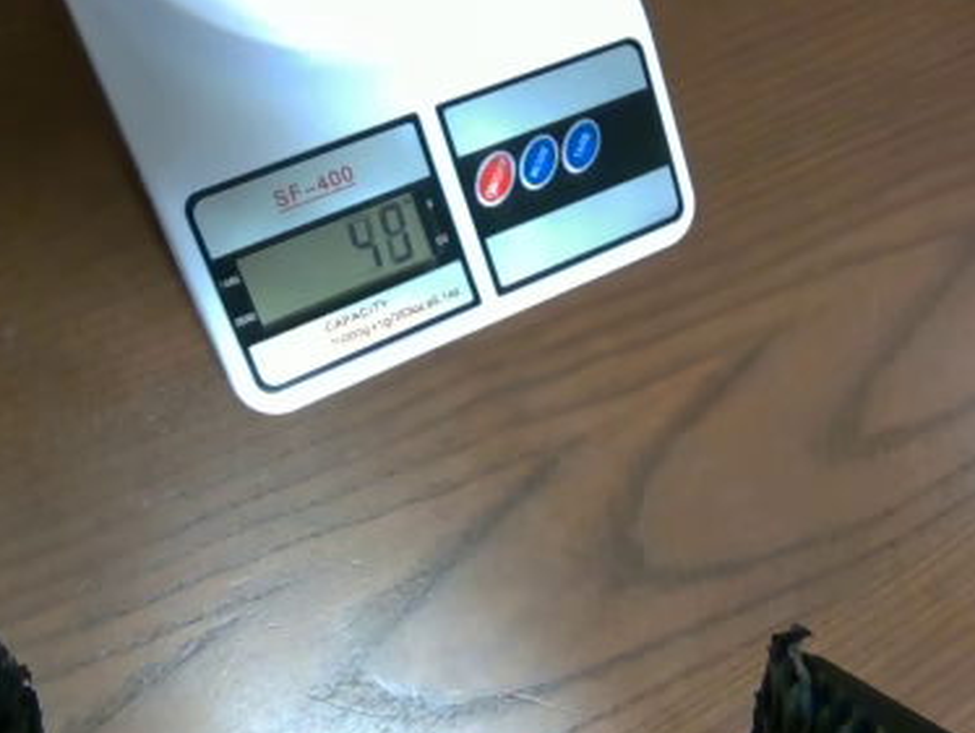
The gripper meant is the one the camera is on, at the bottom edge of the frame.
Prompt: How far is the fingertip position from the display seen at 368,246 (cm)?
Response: 15.5 centimeters

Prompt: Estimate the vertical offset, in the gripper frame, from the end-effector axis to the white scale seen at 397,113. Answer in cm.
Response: up by 4.2 centimeters

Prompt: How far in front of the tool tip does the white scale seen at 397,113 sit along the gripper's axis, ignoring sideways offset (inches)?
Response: 6.6 inches

